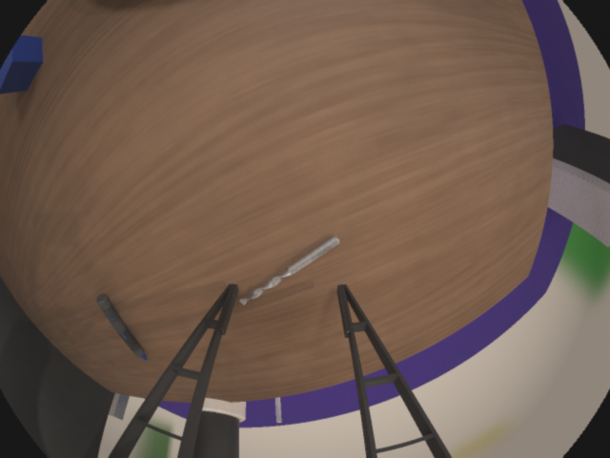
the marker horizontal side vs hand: left
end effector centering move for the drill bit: right 5 mm, up 13 mm
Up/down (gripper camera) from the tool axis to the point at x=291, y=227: up
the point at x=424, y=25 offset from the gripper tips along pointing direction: 18 mm
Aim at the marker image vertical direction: down
